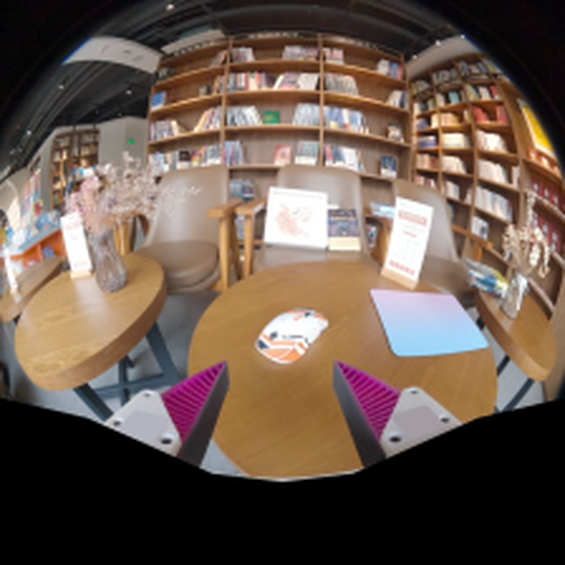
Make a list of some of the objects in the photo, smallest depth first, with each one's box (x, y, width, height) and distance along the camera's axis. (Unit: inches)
white orange computer mouse: [255, 308, 73, 55]; 12.1 in
pink blue mouse pad: [371, 290, 116, 66]; 14.5 in
glass vase: [88, 230, 38, 63]; 15.6 in
white sign stand: [381, 197, 53, 93]; 17.9 in
brown leather chair: [393, 179, 81, 129]; 34.6 in
book: [328, 209, 33, 43]; 38.6 in
white framed picture: [265, 187, 63, 63]; 39.4 in
brown leather chair: [237, 164, 136, 113]; 40.4 in
brown leather chair: [136, 164, 106, 129]; 41.9 in
book: [262, 111, 18, 13]; 64.1 in
book: [295, 141, 23, 23]; 64.5 in
book: [381, 156, 18, 23]; 66.9 in
book: [275, 144, 15, 22]; 72.0 in

